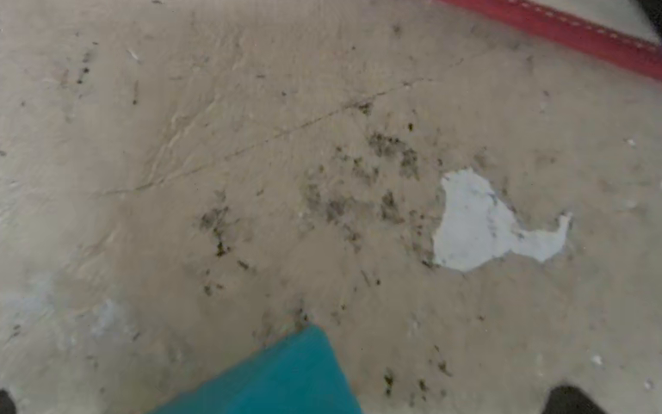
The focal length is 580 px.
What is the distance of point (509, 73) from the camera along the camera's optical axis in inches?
5.32

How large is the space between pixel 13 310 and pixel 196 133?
0.054m

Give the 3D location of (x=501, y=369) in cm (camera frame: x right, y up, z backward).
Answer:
(3.6, -3.2, -14.0)

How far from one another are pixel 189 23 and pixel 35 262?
2.37 inches

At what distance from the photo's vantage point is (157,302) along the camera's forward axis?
13.1 cm

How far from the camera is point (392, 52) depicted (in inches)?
5.19

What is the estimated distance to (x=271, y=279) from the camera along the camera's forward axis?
13.3cm

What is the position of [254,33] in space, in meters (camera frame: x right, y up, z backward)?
(-0.018, 0.037, -0.128)

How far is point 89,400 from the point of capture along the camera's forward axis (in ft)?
0.430

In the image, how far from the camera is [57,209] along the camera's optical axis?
0.127 m

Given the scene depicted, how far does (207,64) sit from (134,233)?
39 millimetres

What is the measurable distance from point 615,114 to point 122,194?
11.3cm

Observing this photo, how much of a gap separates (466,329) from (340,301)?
1.11 inches

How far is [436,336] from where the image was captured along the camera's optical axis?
138 millimetres

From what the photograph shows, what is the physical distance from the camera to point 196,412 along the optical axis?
0.393ft

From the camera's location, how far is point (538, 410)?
0.142m

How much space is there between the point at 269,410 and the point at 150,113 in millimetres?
63

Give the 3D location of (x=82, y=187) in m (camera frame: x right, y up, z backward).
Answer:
(-0.056, 0.004, -0.127)
